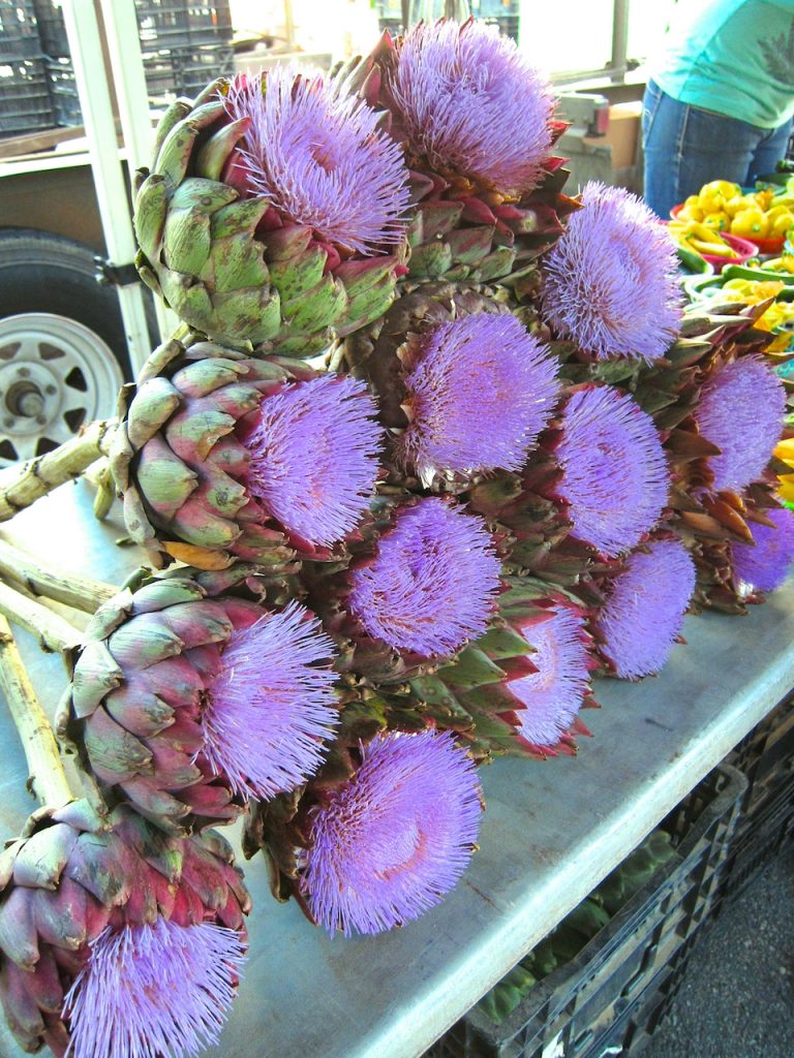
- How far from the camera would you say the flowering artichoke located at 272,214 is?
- 55.5 cm
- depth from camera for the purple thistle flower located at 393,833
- 59.0 cm
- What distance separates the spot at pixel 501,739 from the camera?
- 64.8 cm
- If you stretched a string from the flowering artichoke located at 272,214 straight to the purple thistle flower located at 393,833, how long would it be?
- 27.8 cm
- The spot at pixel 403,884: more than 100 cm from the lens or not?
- no
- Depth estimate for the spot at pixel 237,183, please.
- 55.1 cm
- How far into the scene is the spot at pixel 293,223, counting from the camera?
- 55.8 cm
